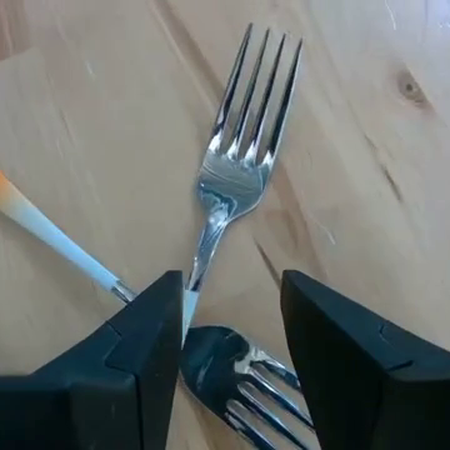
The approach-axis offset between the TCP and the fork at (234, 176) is 53 mm.
